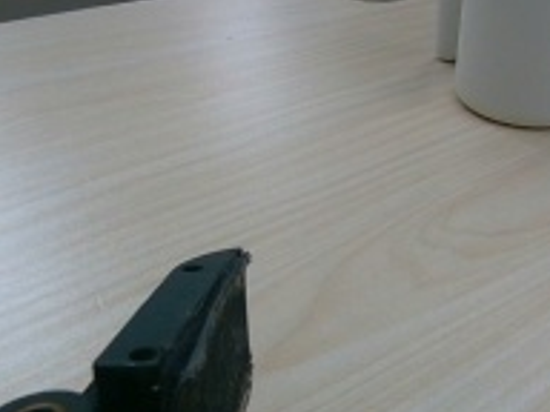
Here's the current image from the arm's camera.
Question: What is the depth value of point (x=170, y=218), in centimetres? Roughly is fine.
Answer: About 23 cm.

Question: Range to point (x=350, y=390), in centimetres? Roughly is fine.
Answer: Roughly 16 cm.

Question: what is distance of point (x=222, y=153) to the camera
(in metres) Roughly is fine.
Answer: Roughly 0.27 m from the viewpoint.

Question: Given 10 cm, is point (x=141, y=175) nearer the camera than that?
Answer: nope

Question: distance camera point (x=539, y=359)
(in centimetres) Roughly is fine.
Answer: 16 cm.

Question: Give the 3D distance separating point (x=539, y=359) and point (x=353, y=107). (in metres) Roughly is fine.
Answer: roughly 0.17 m

